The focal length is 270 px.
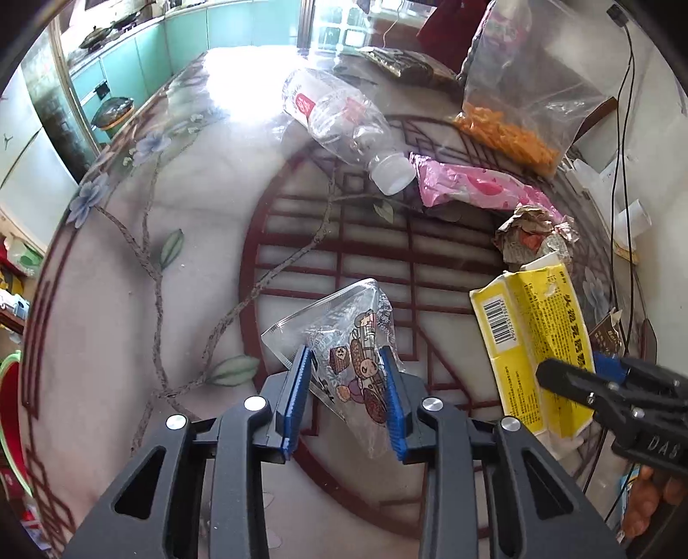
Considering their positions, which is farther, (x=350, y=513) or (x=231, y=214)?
(x=231, y=214)

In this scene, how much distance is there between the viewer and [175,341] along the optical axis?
13.2 cm

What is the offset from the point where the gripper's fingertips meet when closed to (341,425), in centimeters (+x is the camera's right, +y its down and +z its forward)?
(-0.1, 4.0, 0.1)

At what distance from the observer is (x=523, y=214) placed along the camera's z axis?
15.7 cm

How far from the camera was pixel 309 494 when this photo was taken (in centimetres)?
11.3

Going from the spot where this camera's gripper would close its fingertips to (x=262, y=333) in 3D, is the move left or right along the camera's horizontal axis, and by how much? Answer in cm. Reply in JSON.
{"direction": "left", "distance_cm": 4.7}

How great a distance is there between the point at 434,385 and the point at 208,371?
0.133 m

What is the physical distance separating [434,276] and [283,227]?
0.109m

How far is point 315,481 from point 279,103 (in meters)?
0.336

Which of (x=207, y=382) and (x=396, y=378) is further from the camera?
(x=207, y=382)

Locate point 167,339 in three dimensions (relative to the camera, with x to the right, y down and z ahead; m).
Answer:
(-0.107, 0.030, 0.132)

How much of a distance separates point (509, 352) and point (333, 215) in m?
0.152

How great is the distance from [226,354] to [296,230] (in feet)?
0.301

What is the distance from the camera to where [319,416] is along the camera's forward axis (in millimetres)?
132

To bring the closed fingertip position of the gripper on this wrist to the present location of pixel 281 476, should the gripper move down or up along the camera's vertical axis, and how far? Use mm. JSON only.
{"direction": "down", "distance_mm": 67}

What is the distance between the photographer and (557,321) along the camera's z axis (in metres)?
0.117

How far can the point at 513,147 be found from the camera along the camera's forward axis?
24.0cm

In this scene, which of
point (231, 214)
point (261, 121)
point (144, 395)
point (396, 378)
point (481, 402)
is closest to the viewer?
point (396, 378)

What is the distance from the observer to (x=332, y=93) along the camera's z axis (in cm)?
16.6

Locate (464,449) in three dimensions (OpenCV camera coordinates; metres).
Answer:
(0.032, 0.043, 0.057)

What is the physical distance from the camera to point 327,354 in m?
0.106

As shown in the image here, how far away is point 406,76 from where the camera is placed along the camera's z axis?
0.916 ft

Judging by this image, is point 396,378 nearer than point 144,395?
Yes

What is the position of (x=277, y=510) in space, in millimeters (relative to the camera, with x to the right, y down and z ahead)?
(-37, 123, 106)

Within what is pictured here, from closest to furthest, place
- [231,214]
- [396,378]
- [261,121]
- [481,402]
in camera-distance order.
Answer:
[396,378] < [481,402] < [231,214] < [261,121]

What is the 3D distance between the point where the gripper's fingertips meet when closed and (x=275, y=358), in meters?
0.039

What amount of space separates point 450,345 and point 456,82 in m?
0.400
